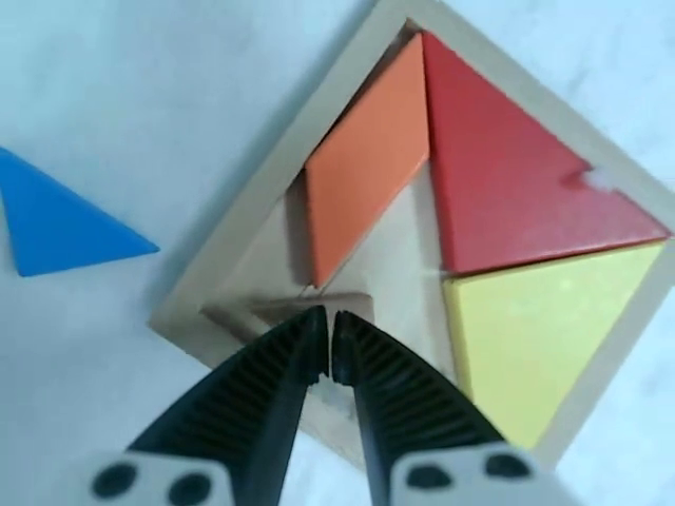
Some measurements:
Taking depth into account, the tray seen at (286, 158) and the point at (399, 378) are 6.3 centimetres apart.
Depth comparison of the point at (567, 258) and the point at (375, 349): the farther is the point at (567, 258).
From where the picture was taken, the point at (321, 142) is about 12.7 centimetres away.
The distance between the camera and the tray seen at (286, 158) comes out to 12.4 centimetres.
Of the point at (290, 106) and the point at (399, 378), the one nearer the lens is the point at (399, 378).
